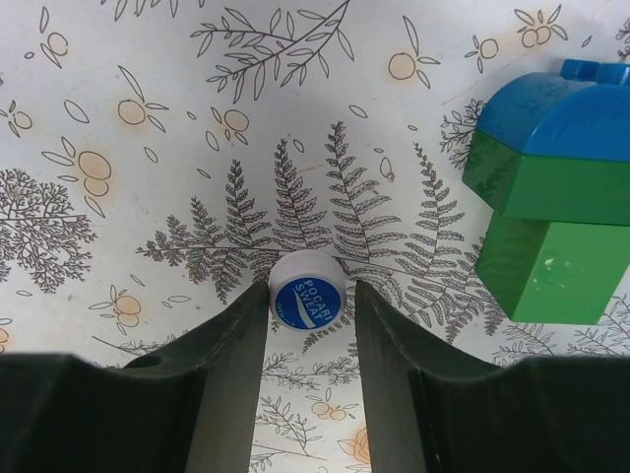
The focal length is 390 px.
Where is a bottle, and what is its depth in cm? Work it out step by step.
Position in the image: (307, 280)
Edge pixels: (307, 249), (307, 331)
Size in the image = 331 - 249 = 82 px
Physical size ~ 3.2 cm
Depth = focal length * physical size / size in the image = 390 * 3.2 / 82 = 15.2 cm
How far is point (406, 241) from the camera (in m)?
0.152
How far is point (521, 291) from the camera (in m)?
0.127
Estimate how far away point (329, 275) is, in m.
0.142
